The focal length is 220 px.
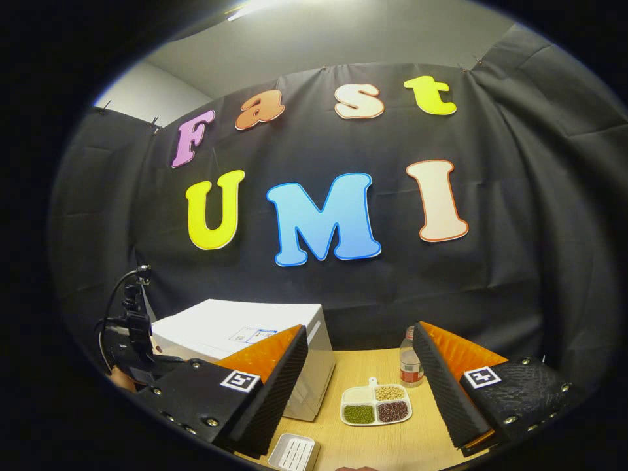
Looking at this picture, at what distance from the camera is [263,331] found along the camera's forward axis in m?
0.378

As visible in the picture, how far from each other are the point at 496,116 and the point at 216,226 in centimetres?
117.4

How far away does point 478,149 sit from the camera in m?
0.491

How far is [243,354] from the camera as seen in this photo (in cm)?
10.0

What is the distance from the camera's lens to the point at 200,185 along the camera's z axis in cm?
75.1

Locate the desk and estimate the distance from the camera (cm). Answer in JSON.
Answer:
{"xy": [362, 366], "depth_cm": 48.1}

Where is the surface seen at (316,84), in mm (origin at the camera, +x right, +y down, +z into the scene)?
(-34, -704, 650)

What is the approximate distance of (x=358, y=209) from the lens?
61.2 cm

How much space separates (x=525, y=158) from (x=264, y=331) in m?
0.958

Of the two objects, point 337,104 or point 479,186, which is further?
point 337,104

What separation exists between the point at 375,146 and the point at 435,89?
43.6 centimetres

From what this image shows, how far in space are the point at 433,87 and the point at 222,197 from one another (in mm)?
960

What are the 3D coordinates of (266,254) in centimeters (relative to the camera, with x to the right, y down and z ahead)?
(-15.9, 7.1, 68.1)

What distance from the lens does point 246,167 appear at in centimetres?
69.9

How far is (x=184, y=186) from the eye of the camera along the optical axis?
779 mm

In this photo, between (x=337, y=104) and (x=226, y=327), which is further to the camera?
(x=337, y=104)

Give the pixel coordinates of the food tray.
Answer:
(375, 404)

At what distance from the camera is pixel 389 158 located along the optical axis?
0.587 m
